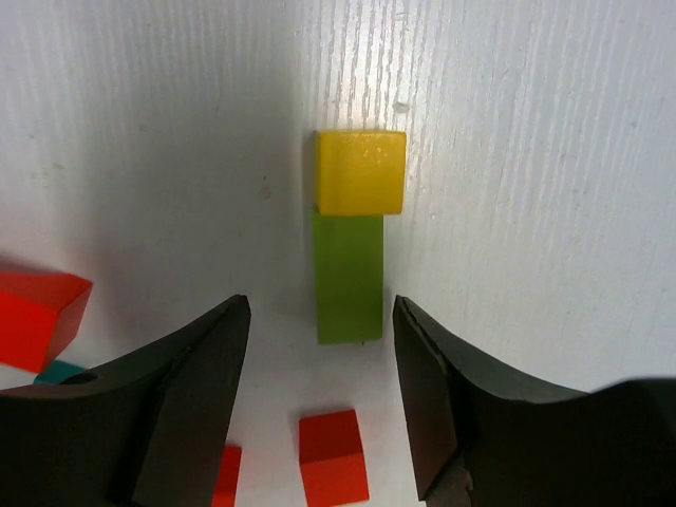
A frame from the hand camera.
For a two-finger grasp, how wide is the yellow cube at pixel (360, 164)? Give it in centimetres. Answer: 2.5 cm
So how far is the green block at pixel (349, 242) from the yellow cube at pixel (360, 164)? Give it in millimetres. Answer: 29 mm
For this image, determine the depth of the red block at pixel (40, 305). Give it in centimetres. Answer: 12.6 cm
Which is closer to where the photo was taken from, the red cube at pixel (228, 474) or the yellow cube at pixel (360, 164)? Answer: The yellow cube
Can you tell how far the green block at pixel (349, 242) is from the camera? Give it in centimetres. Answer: 13.9 cm
